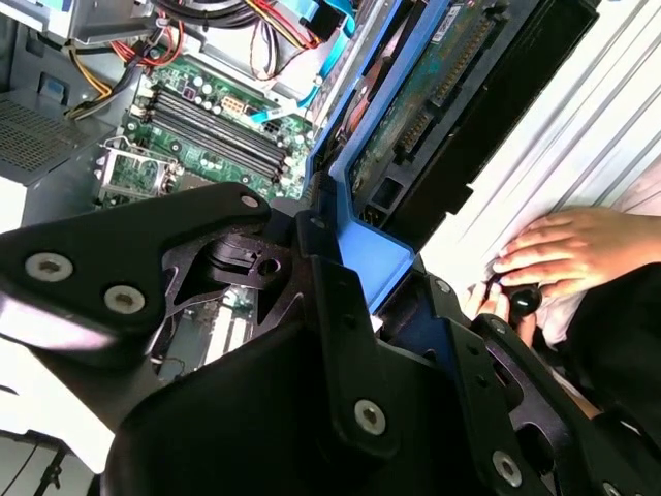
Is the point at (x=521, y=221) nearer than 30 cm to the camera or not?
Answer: No.
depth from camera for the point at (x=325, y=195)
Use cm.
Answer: Somewhere near 14.3 cm.
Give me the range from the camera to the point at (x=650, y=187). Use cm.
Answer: Its depth is about 52.7 cm.
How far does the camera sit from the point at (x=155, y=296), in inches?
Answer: The point at (x=155, y=296) sits about 2.8 in away.
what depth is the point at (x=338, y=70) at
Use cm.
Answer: 28.3 cm or so.
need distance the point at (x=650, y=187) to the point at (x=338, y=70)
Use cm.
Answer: Roughly 48.1 cm.
